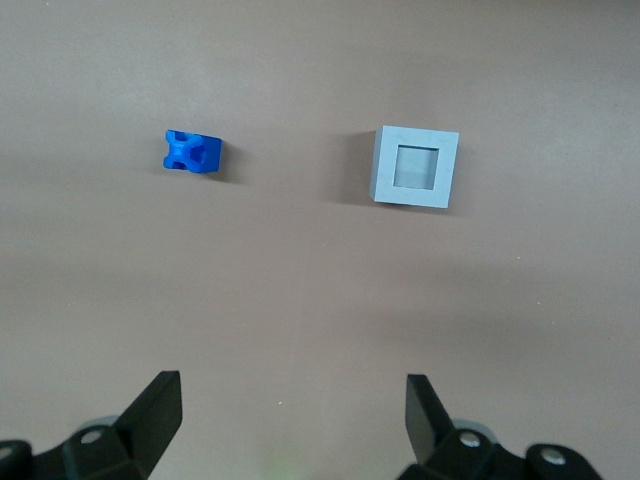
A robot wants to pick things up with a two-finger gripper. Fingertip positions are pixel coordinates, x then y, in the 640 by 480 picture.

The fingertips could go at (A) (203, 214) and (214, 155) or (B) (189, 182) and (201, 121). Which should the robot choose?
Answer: B

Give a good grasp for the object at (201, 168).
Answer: [[184, 175], [194, 128]]

